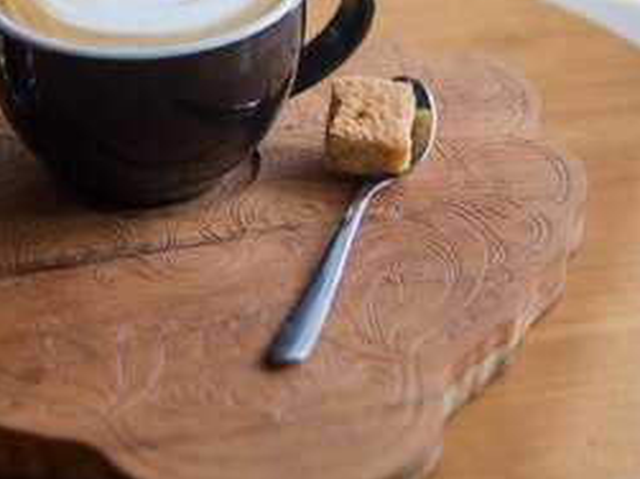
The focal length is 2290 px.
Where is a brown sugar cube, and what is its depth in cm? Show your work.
Pixel: (368, 126)
Endpoints: (360, 174), (378, 77)
Apparent span = √((378 - 360)² + (174 - 77)²) = 99 px
True span ≈ 3.0 cm
Depth = focal length × true span / apparent span = 2290 × 3.0 / 99 = 69.4 cm
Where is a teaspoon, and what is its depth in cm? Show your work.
Pixel: (340, 245)
Endpoints: (276, 365), (429, 90)
Apparent span = √((429 - 276)² + (365 - 90)²) = 315 px
True span ≈ 8.8 cm
Depth = focal length × true span / apparent span = 2290 × 8.8 / 315 = 64.0 cm
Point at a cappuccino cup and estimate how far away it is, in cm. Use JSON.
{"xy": [154, 39], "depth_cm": 65.8}
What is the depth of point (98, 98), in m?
0.65
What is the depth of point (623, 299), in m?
0.66
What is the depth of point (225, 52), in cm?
65.2
